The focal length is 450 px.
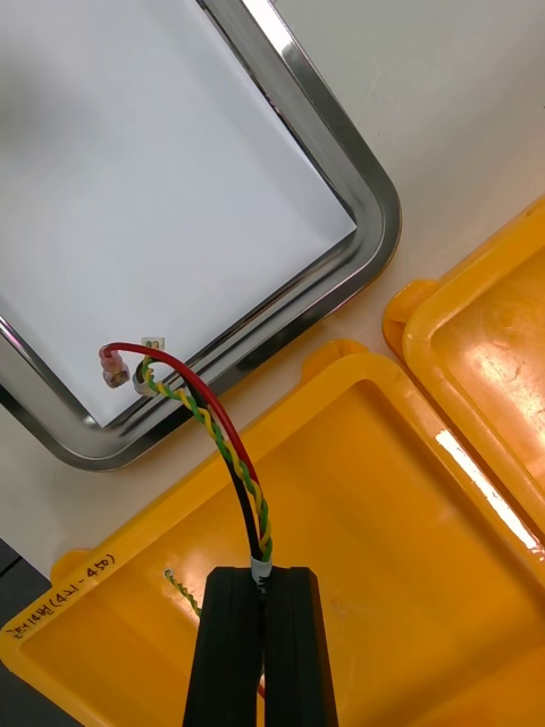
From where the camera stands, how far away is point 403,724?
1.272 feet

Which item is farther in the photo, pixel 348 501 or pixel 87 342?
pixel 348 501

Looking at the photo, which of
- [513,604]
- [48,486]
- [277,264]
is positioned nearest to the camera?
[277,264]

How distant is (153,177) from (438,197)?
0.172 metres

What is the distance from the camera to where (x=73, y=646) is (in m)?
0.307

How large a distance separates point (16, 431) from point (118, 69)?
0.239 metres

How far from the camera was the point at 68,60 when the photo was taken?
0.803 feet

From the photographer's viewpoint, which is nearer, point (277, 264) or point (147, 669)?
point (277, 264)

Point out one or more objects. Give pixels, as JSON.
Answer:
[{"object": "limp red-and-yellow twisted cable", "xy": [234, 450]}]

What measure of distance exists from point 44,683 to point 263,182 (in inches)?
13.47

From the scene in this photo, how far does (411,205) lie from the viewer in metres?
0.273

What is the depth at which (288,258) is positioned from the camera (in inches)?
10.85

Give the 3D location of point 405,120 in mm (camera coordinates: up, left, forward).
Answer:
(142, -84, 260)

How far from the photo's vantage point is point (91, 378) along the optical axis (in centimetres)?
29.6

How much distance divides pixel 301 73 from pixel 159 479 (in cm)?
26.7

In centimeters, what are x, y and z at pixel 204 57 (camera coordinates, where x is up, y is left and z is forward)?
(17.0, 3.2, 24.6)

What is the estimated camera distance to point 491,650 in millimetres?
367

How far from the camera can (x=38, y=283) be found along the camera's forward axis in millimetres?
279
